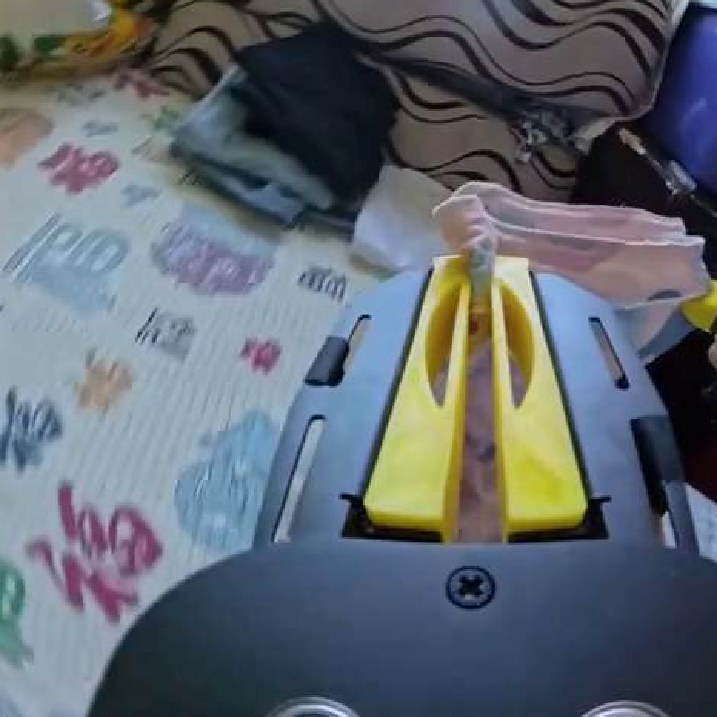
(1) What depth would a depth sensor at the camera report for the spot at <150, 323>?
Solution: 48.2 centimeters
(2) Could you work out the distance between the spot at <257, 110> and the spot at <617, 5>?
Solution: 70.8 centimeters
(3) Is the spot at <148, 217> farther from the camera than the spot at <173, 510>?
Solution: yes
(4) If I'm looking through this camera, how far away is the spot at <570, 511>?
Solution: 6.3 centimeters
